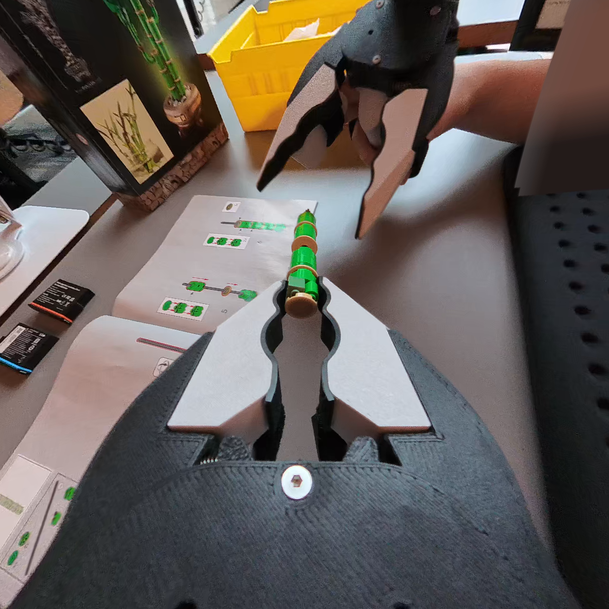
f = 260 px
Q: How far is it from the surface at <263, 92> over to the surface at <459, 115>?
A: 27.8 cm
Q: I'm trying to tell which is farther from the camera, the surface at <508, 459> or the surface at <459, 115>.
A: the surface at <459, 115>
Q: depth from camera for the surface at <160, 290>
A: 26.9 cm
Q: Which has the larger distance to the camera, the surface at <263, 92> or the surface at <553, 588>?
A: the surface at <263, 92>
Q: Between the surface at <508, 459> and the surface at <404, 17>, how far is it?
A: 29.7 cm
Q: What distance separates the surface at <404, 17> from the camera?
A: 17.2 cm
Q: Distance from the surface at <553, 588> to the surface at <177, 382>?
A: 8.8 cm
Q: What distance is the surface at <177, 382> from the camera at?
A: 7.6 cm
